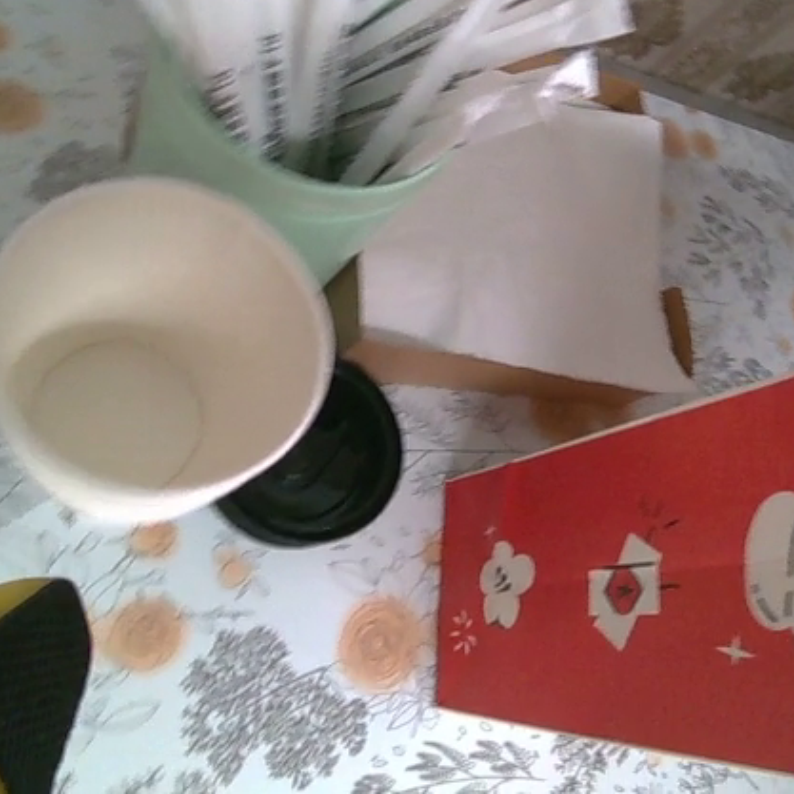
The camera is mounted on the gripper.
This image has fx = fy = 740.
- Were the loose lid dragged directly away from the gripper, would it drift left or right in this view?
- left
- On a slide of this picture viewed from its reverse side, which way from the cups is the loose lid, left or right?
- left
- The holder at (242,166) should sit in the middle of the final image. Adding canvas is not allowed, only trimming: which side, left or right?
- right
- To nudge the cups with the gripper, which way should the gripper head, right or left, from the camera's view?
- left
